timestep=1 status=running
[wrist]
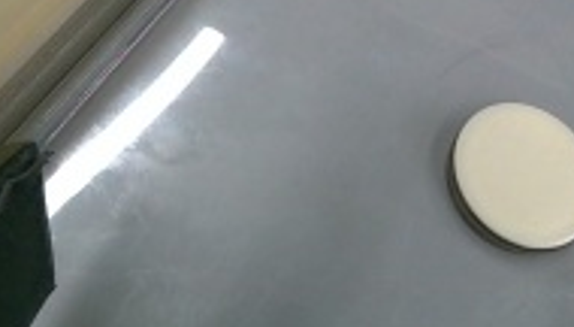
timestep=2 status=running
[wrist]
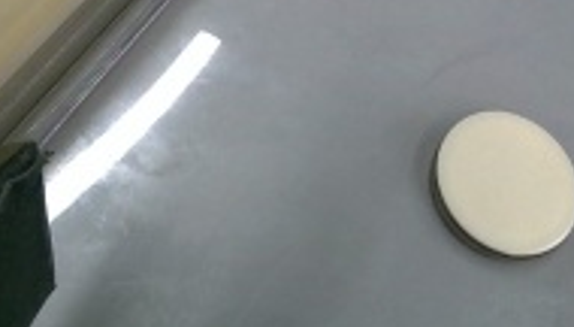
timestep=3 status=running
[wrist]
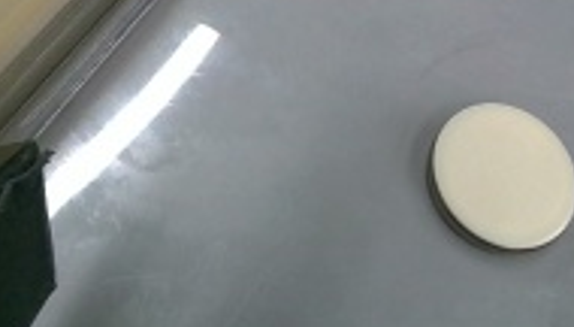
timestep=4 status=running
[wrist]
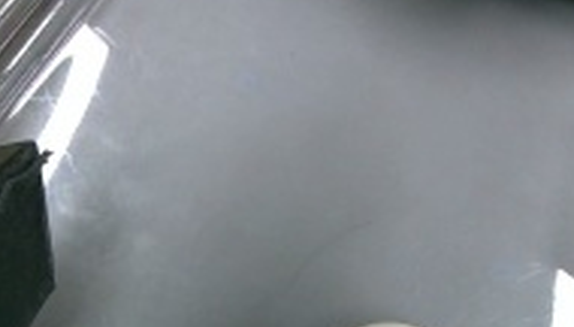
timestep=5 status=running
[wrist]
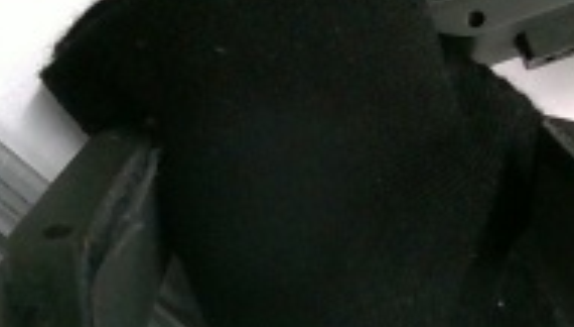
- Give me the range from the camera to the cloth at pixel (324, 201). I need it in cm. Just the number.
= 8.5
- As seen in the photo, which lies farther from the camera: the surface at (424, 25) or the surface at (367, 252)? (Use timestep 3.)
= surface at (424, 25)
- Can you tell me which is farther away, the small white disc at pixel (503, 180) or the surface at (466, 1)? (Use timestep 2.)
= surface at (466, 1)
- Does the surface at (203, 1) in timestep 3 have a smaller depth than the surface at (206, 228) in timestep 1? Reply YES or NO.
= NO
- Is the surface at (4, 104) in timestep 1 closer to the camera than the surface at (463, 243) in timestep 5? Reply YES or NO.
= NO
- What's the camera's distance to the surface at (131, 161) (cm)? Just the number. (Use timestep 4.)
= 12.7
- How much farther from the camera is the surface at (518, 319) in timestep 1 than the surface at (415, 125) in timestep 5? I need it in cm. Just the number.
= 4.3
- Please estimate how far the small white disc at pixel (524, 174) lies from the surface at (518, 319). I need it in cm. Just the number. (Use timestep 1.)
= 3.2
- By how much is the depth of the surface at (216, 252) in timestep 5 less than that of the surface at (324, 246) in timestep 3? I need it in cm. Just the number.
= 5.5
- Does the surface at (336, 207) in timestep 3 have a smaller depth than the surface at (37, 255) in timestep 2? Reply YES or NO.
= NO
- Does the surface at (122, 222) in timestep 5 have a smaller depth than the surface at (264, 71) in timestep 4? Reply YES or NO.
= YES
